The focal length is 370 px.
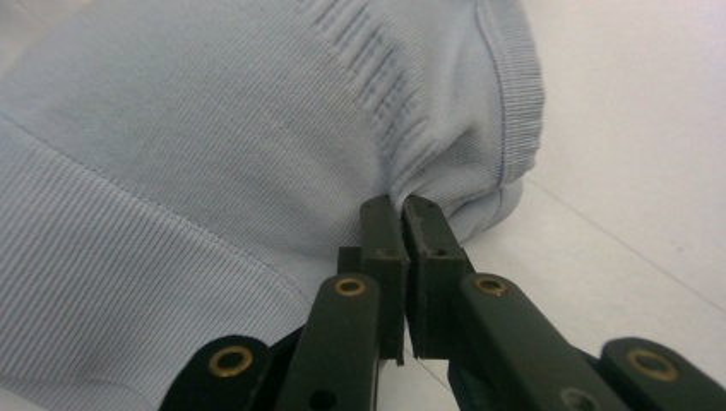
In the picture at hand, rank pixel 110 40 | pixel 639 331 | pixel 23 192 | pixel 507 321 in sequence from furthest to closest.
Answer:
pixel 639 331
pixel 110 40
pixel 23 192
pixel 507 321

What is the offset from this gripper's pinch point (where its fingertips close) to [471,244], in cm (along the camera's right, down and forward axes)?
(3.6, 1.0, 4.0)

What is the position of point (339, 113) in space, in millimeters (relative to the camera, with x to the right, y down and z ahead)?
(-6, -23, 96)

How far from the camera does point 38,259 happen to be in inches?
3.31

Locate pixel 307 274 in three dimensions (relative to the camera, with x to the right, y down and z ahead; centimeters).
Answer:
(-1.6, 2.0, 10.7)

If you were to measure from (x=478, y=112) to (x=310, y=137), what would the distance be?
0.152ft

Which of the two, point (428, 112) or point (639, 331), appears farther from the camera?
point (639, 331)

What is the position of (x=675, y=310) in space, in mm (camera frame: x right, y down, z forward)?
(122, 41, 144)

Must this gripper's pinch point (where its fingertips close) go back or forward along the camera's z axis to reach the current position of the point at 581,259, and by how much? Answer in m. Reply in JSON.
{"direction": "forward", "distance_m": 0.040}

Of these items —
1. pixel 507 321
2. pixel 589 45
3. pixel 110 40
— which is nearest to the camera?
pixel 507 321

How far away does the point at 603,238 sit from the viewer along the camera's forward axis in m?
0.156

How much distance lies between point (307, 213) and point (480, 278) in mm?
49

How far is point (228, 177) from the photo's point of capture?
0.302 ft

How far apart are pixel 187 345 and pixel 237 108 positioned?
0.062m

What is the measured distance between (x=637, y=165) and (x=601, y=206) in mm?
32

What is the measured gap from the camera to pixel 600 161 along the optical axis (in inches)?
6.81

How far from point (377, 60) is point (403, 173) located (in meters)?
0.030

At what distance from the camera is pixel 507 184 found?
123 millimetres

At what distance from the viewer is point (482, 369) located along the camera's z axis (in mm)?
64

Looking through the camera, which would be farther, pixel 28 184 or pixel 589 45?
pixel 589 45

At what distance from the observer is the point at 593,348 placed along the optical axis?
0.448 ft

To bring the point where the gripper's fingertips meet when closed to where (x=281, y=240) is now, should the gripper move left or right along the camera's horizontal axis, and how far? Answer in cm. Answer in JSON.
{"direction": "left", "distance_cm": 3.1}

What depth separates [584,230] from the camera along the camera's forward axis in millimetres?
158

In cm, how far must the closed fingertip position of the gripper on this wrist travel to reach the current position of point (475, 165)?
3.1

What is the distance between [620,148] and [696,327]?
0.270 ft

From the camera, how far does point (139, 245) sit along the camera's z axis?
8.9 cm

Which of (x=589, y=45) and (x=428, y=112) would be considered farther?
(x=589, y=45)
